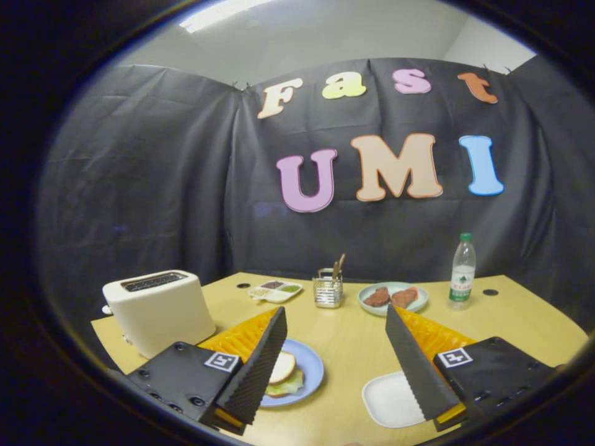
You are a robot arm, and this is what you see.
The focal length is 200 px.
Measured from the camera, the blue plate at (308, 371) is 24 cm away.
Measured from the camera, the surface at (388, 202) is 75 cm away.
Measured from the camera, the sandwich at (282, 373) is 22 cm away.
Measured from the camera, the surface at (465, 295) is 34 cm away.
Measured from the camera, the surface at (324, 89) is 88 cm away.
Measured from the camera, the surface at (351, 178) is 82 cm away.
